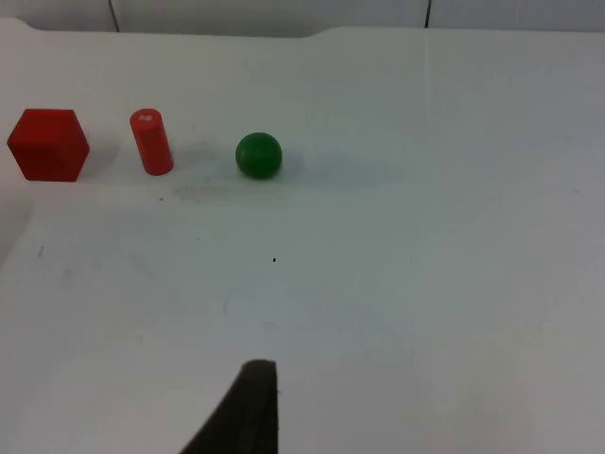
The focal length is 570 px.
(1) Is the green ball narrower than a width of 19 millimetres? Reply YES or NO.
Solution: NO
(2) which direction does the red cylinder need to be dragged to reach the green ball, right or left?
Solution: right
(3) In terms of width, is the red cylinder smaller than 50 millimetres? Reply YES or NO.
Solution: YES
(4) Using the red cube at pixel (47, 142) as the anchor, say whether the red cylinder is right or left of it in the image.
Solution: right
